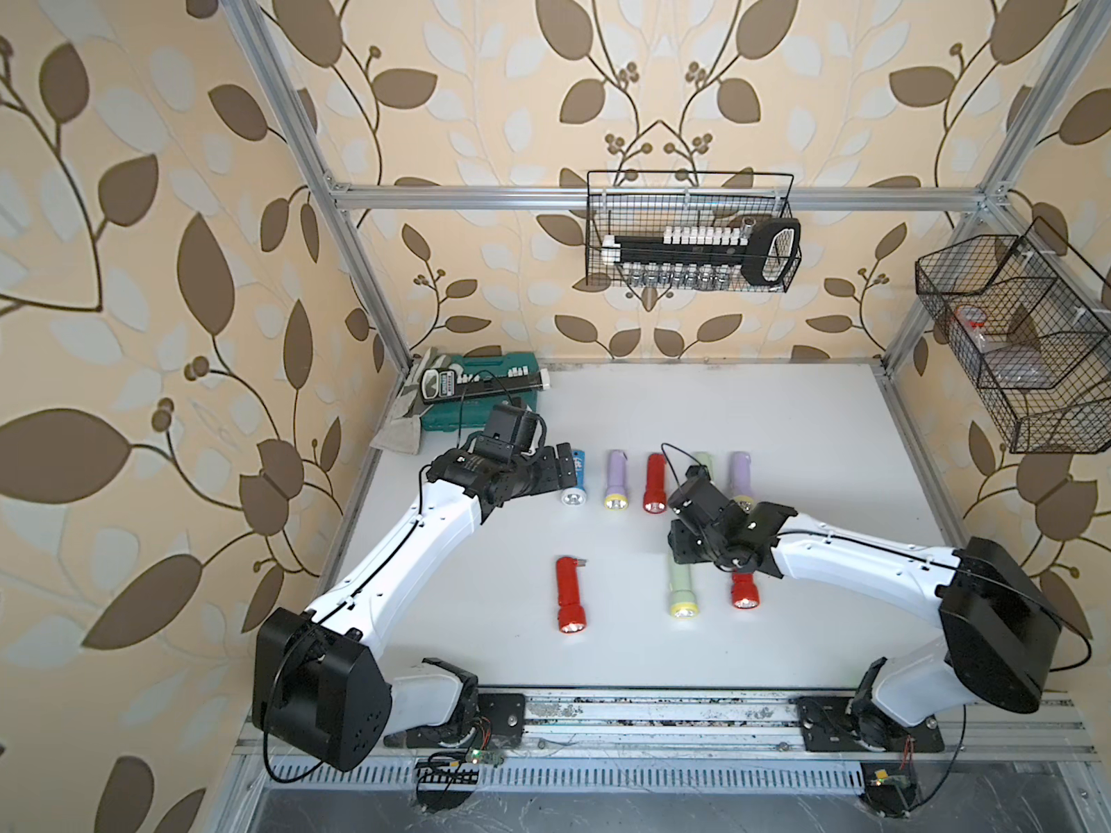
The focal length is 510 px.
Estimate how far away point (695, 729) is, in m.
0.758
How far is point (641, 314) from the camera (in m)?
1.159
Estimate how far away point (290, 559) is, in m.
0.866
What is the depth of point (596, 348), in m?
1.240
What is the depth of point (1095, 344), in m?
0.693
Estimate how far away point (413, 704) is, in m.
0.555
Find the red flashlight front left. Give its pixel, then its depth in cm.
(572, 616), 83.6 cm
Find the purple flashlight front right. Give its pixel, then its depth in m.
(740, 464), 1.021 m
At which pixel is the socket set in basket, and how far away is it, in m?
(766, 251), 0.849 m
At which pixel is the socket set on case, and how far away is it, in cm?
(434, 385), 109.6 cm
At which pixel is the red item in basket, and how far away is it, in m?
(973, 319), 0.816 m
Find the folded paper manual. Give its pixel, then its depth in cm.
(402, 434), 109.3 cm
